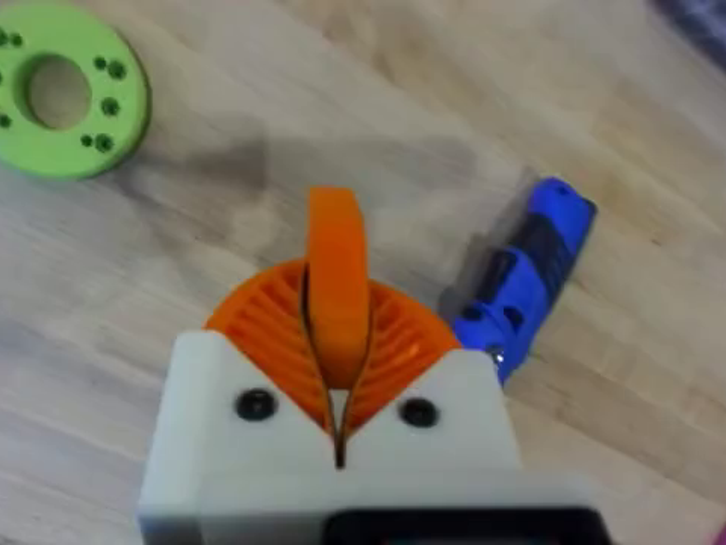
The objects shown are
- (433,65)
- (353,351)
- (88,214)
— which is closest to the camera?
(353,351)

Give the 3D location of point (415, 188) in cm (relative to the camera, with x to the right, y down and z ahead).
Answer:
(3.3, -5.4, 36.0)

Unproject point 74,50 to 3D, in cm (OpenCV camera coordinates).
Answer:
(-15.1, -11.6, 28.0)

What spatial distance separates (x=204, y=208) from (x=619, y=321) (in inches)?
12.00

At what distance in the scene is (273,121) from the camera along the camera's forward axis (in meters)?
0.330

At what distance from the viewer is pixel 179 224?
0.326m

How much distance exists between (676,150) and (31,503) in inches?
19.18

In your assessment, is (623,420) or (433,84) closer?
(433,84)

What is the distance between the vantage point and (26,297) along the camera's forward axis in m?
0.310

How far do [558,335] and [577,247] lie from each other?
7.7 centimetres

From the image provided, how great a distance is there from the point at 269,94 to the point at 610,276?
270 mm

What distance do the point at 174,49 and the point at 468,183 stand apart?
7.83 inches

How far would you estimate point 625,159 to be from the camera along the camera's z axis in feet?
1.298

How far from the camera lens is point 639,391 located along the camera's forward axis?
1.417ft

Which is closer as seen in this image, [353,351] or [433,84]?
[353,351]

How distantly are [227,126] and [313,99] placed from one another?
55 mm

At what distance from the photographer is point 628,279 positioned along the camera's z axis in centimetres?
41.3

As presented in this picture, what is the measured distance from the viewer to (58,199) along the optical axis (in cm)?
30.6

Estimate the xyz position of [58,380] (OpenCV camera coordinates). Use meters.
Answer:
(-0.183, 0.065, 0.322)

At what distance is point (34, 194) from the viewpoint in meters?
0.302

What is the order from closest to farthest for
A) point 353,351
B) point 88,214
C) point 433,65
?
point 353,351
point 88,214
point 433,65

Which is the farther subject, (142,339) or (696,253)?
(696,253)

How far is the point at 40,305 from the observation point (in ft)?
1.026
